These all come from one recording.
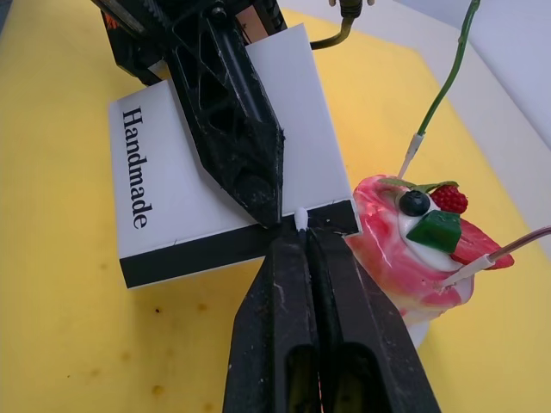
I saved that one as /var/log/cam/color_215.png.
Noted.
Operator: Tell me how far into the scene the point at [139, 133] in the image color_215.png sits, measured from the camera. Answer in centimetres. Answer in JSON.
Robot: {"value_cm": 12.8}
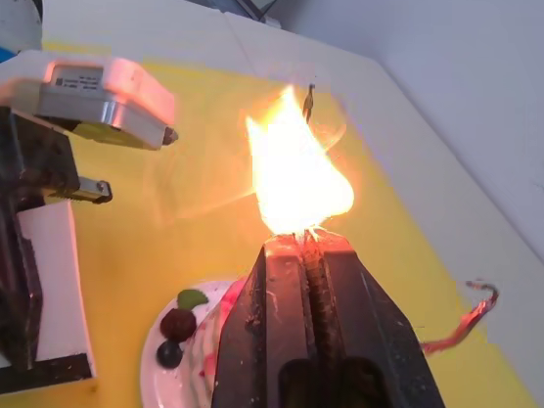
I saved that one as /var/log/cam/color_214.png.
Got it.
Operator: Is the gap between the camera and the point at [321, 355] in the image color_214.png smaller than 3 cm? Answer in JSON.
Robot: {"value": false}
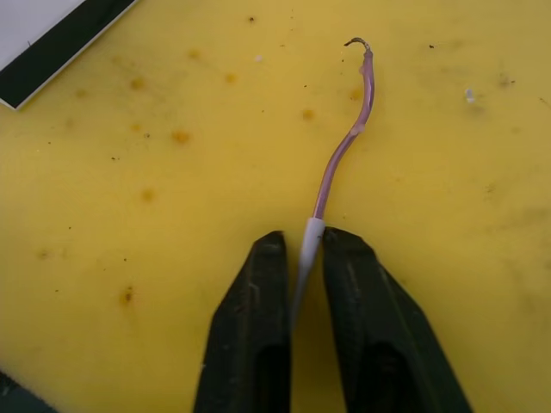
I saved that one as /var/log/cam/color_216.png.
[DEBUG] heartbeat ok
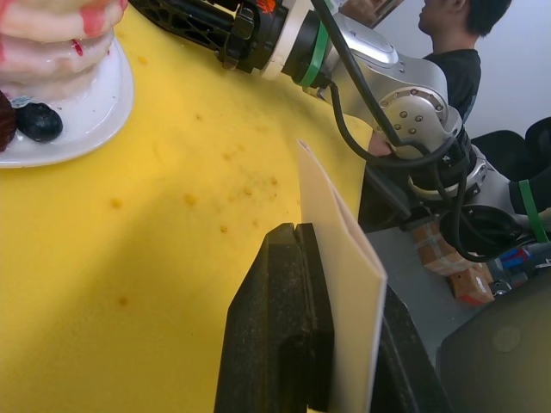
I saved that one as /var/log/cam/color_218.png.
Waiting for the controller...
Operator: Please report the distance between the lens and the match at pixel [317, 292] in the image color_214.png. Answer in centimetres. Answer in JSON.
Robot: {"value_cm": 7.5}
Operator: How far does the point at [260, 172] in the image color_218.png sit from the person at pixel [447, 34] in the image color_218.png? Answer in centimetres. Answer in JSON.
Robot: {"value_cm": 92.3}
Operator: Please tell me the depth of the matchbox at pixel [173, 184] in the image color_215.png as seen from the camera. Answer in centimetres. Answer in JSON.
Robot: {"value_cm": 11.8}
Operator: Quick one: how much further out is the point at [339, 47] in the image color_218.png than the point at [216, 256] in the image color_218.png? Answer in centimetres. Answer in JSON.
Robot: {"value_cm": 5.0}
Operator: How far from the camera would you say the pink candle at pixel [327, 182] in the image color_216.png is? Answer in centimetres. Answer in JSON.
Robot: {"value_cm": 10.8}
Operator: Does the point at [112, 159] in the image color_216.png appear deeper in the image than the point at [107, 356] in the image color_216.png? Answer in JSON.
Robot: {"value": true}
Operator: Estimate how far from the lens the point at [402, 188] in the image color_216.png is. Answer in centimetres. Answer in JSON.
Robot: {"value_cm": 11.2}
